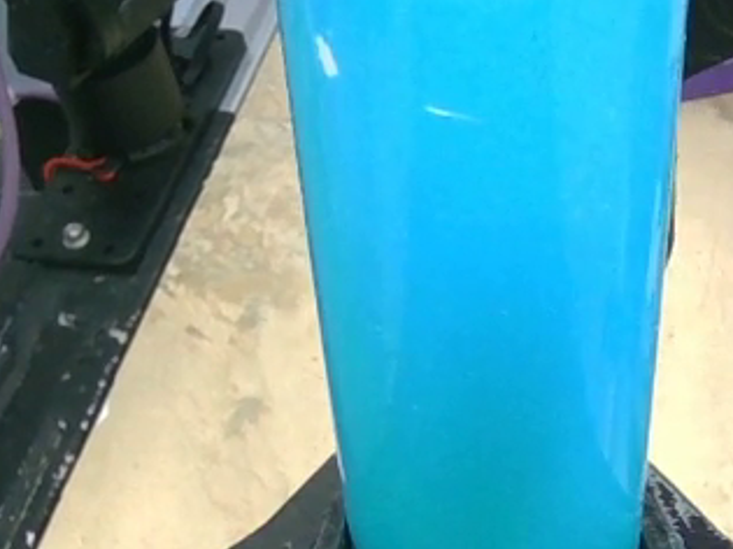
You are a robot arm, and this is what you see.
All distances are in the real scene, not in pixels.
**Question:** Kindly provide the distance between the spot at pixel [31, 166] and the spot at pixel [57, 498]. Reply in plain English.
**Answer:** Around 213 mm, point to point.

**Question:** Tell me the distance from the viewpoint to the spot at pixel [317, 426]. Reply in plain English.
**Answer:** It's about 463 mm away.

**Question:** depth from camera for the spot at pixel [226, 305]
Reply in plain English.
**Answer:** Roughly 521 mm.

